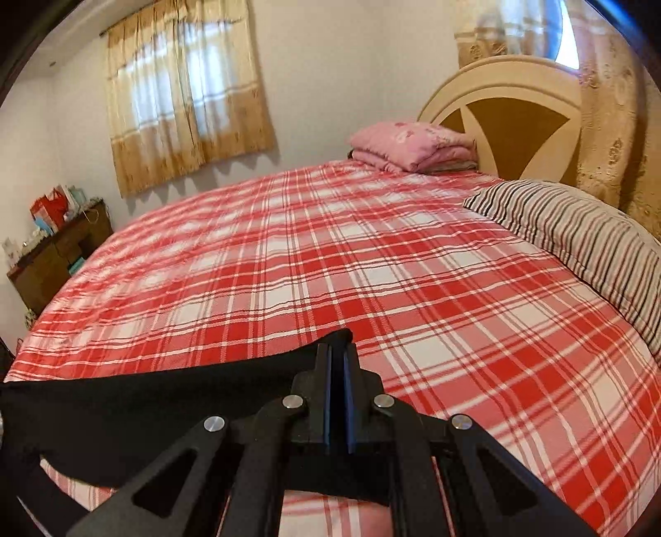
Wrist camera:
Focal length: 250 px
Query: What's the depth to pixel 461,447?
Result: about 5.2 cm
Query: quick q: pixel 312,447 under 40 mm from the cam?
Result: no
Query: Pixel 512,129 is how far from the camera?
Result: about 64.8 cm
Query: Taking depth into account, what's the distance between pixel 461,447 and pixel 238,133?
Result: about 219.7 cm
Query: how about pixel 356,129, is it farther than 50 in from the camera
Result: yes
